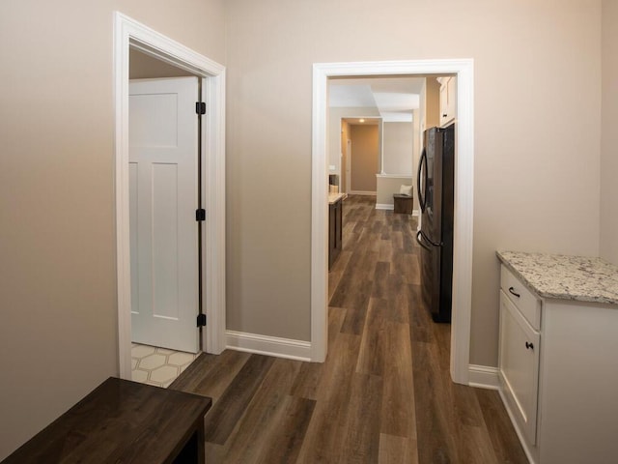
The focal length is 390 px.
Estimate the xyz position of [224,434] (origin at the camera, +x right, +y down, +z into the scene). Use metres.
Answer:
(-0.43, 1.03, 1.99)

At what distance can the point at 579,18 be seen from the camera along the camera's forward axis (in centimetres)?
216

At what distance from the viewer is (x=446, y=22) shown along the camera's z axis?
7.66 feet

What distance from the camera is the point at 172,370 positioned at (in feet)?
8.59

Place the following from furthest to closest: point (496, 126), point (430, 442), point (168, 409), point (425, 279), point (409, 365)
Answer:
point (425, 279)
point (409, 365)
point (496, 126)
point (430, 442)
point (168, 409)

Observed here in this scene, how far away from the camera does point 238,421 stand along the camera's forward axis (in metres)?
2.10

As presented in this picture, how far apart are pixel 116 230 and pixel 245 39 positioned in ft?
5.48

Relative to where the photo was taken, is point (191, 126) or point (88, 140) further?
point (191, 126)

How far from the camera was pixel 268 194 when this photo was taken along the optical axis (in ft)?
8.98

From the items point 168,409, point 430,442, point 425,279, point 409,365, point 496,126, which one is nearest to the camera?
point 168,409

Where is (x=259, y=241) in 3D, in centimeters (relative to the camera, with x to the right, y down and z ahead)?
(-35, 7, 279)

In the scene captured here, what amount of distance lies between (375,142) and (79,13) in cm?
1418

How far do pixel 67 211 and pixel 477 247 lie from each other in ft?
7.03

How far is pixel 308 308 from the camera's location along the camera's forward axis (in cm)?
274

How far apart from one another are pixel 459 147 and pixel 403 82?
185 inches

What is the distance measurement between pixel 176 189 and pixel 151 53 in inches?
37.3

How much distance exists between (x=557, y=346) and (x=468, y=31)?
178 cm

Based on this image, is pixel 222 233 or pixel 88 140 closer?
pixel 88 140

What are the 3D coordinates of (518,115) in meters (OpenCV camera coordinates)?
(1.21, -0.67, 2.26)

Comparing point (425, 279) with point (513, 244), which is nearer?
point (513, 244)

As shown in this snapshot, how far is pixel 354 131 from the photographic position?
49.4ft

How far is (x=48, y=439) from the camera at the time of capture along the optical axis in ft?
4.23

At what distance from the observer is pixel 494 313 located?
95.2 inches
